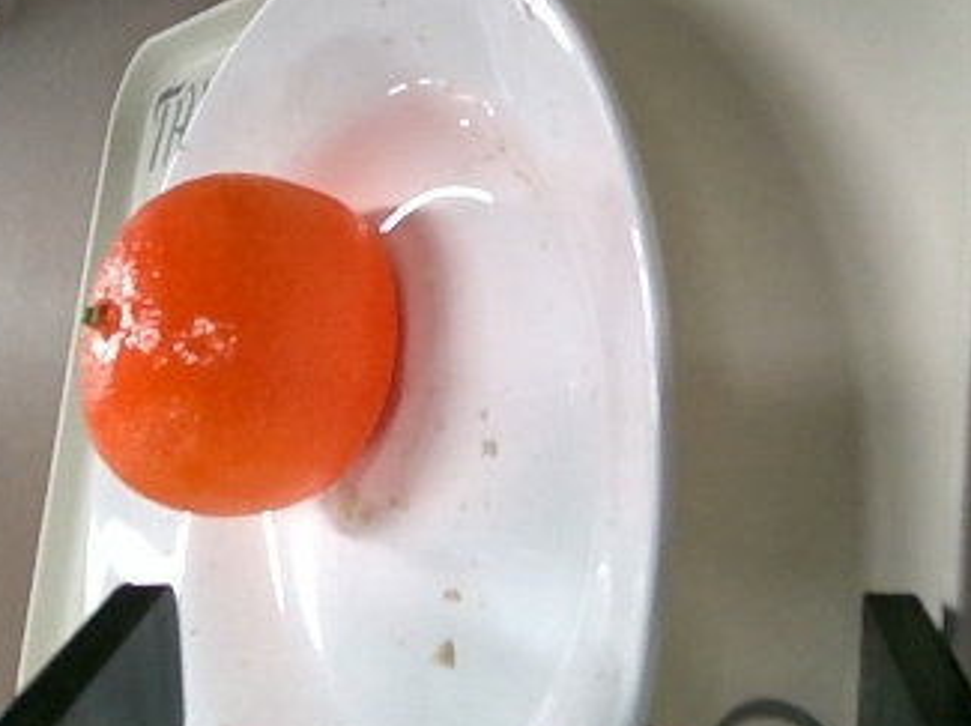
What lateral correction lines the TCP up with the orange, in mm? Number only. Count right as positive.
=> -62
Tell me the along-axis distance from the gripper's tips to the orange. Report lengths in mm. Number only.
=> 68
